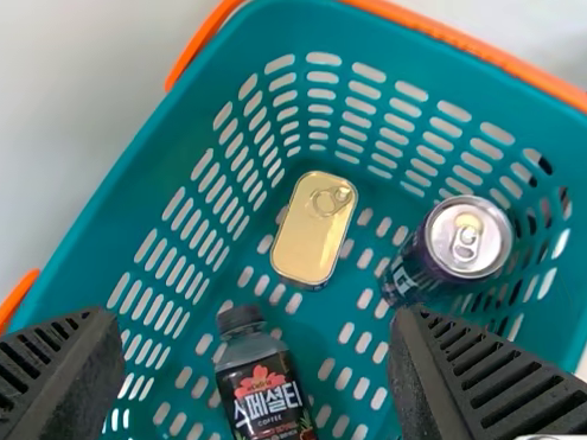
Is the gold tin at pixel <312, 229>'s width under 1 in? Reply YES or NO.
NO
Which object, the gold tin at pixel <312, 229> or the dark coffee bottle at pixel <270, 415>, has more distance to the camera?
the gold tin
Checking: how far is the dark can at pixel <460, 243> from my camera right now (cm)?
around 29.2 cm
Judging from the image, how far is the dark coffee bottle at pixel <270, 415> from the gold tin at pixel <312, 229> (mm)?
around 160 mm
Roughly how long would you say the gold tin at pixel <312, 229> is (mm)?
around 103 mm
